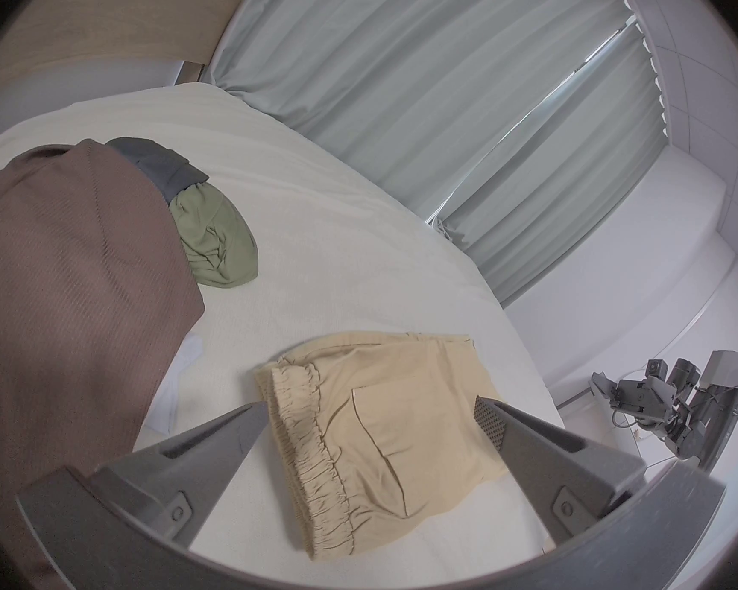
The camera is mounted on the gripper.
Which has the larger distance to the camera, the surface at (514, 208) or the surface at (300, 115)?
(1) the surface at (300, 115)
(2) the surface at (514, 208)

(2) the surface at (514, 208)

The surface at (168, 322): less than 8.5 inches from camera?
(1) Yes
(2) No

(1) Yes

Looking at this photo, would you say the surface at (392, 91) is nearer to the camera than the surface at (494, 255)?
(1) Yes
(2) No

(1) Yes

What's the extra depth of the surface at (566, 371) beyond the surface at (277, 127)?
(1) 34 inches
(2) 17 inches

(1) 34 inches

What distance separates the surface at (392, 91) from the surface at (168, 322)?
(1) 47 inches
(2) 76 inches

(1) 47 inches

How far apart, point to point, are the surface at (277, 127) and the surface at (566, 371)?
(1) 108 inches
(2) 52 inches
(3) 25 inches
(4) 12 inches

(1) 108 inches

